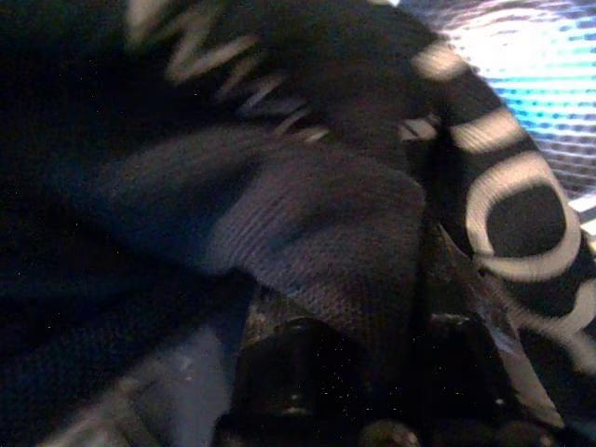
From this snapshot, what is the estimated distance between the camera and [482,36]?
1.451 ft

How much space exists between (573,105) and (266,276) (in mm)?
507

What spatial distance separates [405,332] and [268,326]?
0.02 meters

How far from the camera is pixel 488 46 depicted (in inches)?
17.48

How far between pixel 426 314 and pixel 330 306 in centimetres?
1.4

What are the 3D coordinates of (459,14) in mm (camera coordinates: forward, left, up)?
(451, -193, 246)

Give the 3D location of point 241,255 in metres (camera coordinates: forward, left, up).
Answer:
(0.059, 0.009, -0.006)

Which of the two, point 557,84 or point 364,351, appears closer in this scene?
point 364,351

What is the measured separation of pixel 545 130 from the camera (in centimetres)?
46.0

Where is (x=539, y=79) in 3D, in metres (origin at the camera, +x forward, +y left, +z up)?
(0.432, -0.277, 0.160)

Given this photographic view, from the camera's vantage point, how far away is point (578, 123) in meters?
0.44

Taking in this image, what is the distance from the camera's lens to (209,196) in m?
0.06

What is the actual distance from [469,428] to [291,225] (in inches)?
1.49

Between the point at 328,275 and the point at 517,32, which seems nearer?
the point at 328,275

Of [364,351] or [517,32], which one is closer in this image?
[364,351]

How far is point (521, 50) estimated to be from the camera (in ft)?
1.40

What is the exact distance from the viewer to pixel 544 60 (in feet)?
1.38

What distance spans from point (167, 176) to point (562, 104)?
511mm

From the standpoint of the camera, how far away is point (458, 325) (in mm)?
54

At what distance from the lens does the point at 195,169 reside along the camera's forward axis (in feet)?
0.20

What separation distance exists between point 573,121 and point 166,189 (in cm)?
52.1
